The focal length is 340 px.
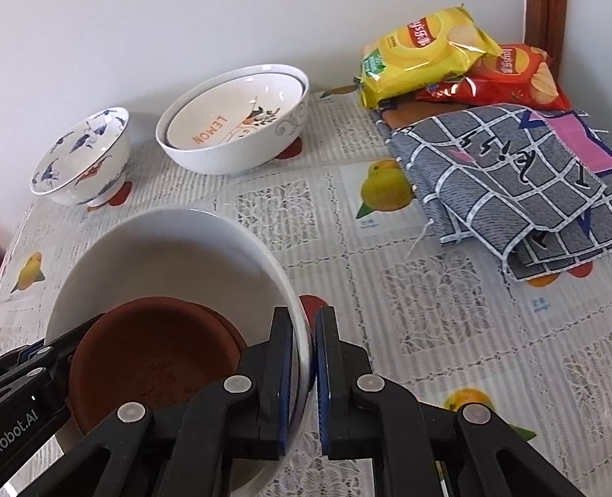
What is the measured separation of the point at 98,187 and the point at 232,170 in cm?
18.8

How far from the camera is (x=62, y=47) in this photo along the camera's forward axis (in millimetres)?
356

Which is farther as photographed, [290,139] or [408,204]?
[290,139]

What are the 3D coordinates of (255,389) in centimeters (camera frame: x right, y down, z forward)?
(-1.2, 3.4, 7.7)

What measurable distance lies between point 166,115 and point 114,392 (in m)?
0.39

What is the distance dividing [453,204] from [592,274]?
0.506ft

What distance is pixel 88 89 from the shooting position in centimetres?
42.2

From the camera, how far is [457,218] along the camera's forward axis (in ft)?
0.82

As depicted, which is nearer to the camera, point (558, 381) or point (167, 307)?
point (167, 307)

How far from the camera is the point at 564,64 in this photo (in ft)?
1.33

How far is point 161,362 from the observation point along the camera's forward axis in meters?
0.12

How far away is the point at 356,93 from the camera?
458 mm

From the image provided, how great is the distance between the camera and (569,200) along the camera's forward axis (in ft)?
0.80

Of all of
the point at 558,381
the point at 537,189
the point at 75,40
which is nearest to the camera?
the point at 558,381

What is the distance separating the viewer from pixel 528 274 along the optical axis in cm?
23.1

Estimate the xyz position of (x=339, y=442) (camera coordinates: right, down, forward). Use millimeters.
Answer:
(7, 43, 66)

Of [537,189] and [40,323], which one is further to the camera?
[40,323]

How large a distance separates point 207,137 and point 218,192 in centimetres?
10.6

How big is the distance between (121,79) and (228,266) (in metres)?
0.47

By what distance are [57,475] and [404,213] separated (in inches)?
12.40

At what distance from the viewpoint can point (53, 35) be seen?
0.34 m

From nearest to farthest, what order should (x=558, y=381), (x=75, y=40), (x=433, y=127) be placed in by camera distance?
1. (x=558, y=381)
2. (x=433, y=127)
3. (x=75, y=40)

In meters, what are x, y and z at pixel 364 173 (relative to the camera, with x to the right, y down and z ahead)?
(0.061, -0.077, 0.343)
